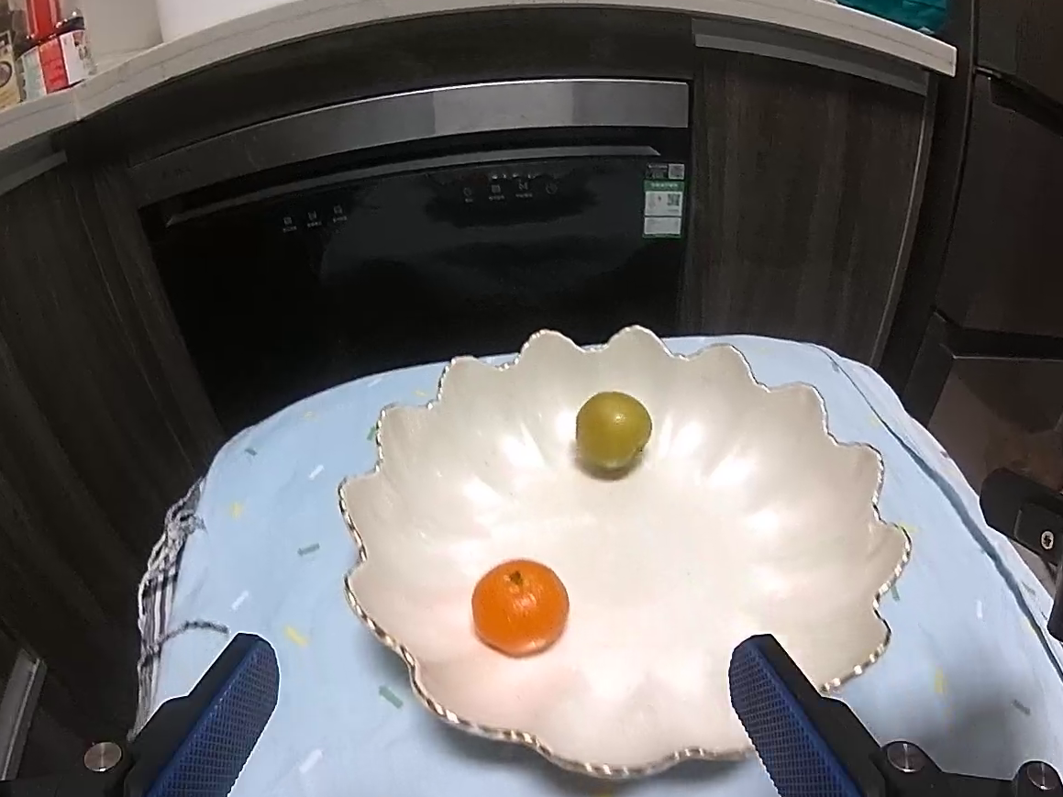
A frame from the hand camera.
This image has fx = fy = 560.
What would you say the width of the yellow-green fruit at pixel (614,425) is?
Answer: approximately 4.6 cm
Tell me the distance between the yellow-green fruit at pixel (614,425) and the white scalloped bowl at pixel (747,524).
Answer: approximately 10.0 cm
